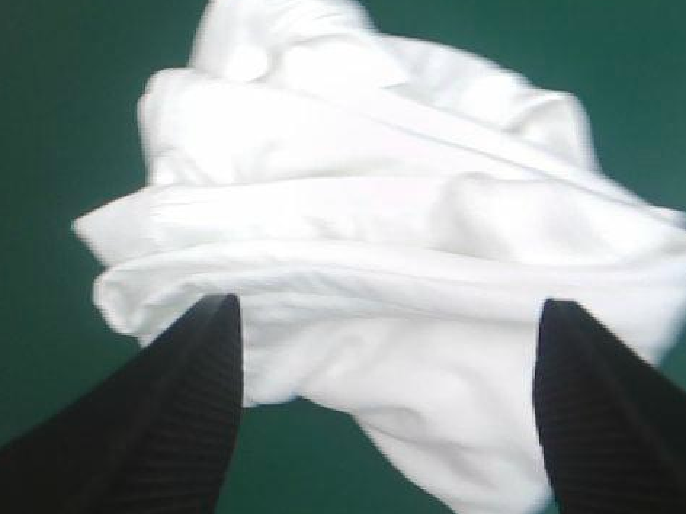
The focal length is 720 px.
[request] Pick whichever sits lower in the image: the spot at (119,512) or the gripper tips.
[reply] The spot at (119,512).
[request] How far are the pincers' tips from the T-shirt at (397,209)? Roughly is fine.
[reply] 15 cm.
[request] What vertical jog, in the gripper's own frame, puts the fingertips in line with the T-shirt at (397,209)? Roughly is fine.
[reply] Down by 4 cm.
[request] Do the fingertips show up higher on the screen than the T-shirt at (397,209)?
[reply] No.
